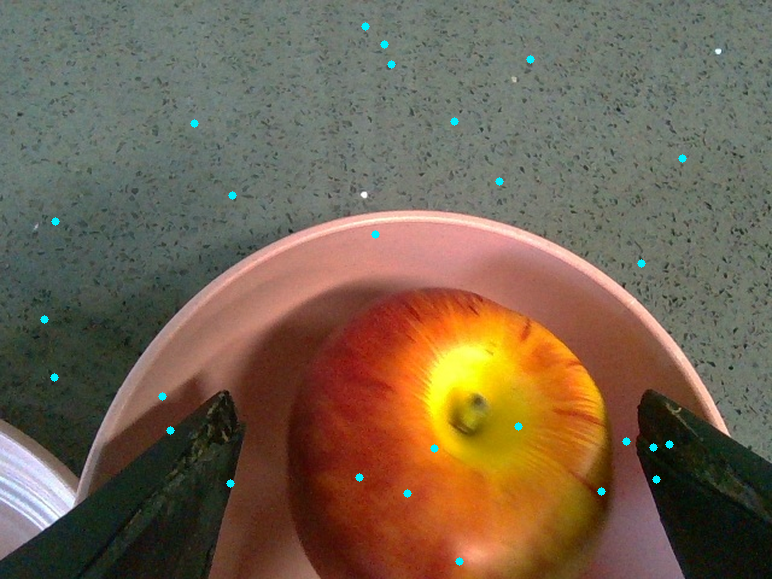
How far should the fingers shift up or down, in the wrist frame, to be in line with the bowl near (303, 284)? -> up 1.3 centimeters
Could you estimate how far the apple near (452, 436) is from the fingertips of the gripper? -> 1.5 centimeters
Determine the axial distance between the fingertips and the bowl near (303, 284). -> 2.7 centimeters
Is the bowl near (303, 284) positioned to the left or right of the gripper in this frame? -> left
